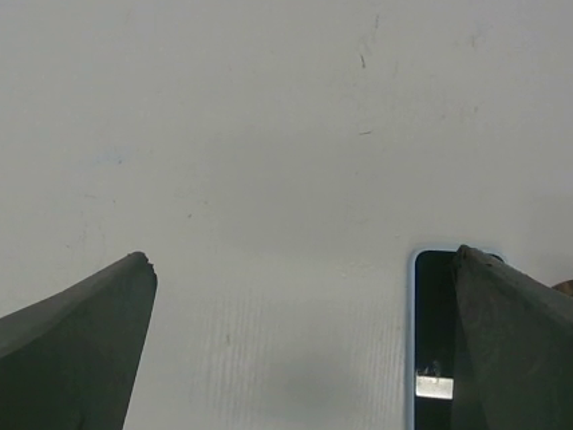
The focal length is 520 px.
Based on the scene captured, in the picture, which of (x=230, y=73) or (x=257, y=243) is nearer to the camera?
(x=257, y=243)

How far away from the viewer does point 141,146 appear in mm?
439

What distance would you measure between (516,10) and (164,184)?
1.134 ft

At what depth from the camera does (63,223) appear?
42.6 cm

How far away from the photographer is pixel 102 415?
0.12 m

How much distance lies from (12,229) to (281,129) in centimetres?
23.2

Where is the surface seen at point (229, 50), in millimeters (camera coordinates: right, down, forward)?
(-50, -146, 459)

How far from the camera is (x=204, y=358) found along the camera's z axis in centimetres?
39.2

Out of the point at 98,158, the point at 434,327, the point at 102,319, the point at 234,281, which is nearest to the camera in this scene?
the point at 102,319

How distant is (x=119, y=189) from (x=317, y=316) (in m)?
0.19

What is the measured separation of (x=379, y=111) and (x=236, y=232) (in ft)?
0.51

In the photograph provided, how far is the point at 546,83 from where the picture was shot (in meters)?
0.43

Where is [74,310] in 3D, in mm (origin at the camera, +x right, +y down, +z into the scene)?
(-41, 18, 102)

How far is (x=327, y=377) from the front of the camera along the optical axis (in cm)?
38.3

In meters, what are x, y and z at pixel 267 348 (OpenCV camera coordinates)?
(-0.014, 0.099, 0.391)

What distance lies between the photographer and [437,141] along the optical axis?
42.5 cm

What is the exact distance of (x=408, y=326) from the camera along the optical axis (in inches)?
15.25

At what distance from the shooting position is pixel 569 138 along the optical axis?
418 mm

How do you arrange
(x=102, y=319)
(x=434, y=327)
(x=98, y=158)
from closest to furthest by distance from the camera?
(x=102, y=319) → (x=434, y=327) → (x=98, y=158)

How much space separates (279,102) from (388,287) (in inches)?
7.03

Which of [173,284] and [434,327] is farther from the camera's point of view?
[173,284]

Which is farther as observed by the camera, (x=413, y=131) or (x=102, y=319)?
(x=413, y=131)

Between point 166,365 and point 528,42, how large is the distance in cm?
40.3
